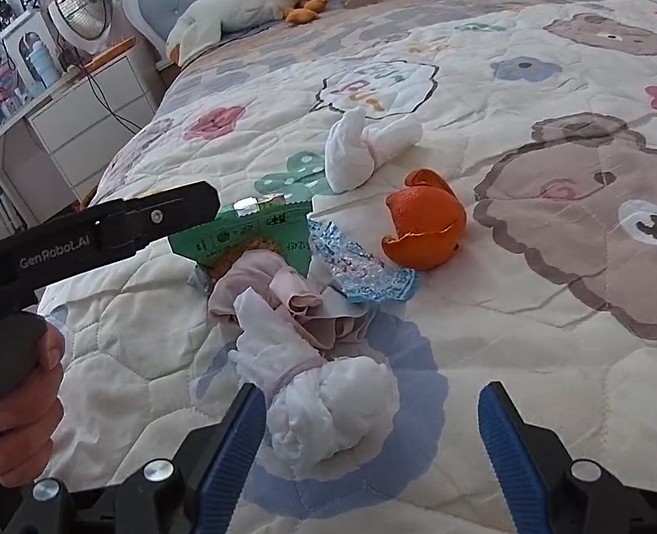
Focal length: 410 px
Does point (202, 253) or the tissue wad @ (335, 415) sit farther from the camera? Point (202, 253)
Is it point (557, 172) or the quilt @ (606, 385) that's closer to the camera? The quilt @ (606, 385)
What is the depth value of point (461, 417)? About 144 mm
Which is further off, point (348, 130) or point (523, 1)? Point (523, 1)
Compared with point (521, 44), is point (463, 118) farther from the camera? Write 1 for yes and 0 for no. 0
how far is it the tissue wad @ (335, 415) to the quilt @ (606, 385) About 108 mm
